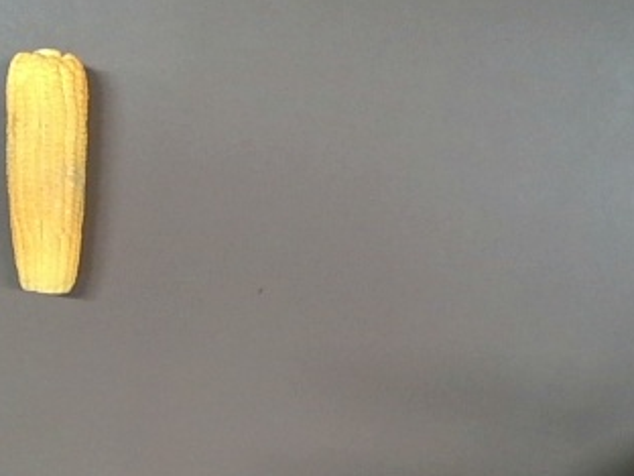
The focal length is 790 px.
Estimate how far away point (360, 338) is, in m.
0.559
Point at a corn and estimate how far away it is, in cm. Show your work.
Position in the image: (45, 82)
Edges: (46, 49), (46, 291)
Span in pixels = 291 - 49 = 242 px
True span: about 15.3 cm
Depth = focal length * true span / span in pixels = 790 * 15.3 / 242 = 49.9 cm
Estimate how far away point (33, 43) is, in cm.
52.0
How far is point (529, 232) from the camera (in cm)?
54.3
